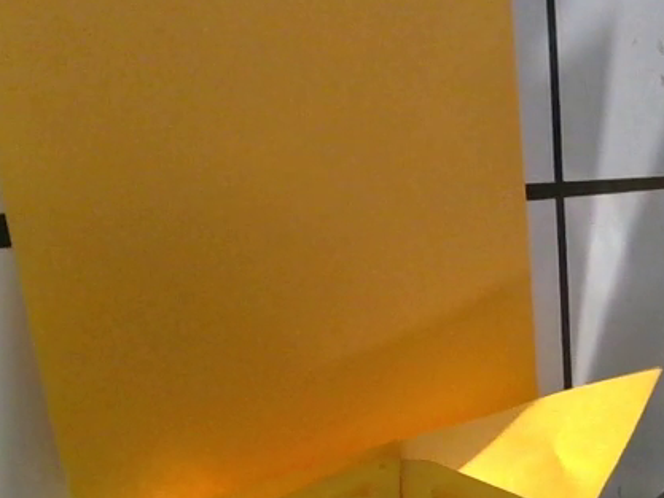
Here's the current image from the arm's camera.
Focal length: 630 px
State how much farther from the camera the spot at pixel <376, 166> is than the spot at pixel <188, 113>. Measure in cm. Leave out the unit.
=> 2.2
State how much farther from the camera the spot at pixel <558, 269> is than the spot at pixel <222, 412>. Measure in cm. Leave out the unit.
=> 5.7
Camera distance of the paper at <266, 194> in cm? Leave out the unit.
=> 9.6
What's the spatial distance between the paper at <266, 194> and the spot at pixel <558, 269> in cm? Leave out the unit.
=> 8.5
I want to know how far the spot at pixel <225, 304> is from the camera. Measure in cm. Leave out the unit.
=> 9.2
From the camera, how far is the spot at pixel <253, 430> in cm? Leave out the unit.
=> 9.5
